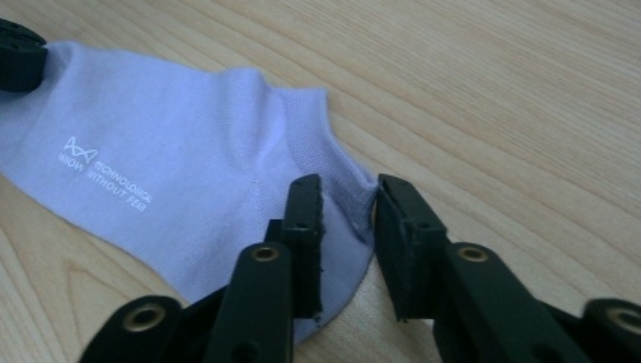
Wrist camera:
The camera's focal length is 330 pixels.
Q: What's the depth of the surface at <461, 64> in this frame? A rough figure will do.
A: 139 mm
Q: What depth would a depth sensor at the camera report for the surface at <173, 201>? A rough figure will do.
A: 119 mm
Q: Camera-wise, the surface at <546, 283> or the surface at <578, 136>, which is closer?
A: the surface at <546, 283>
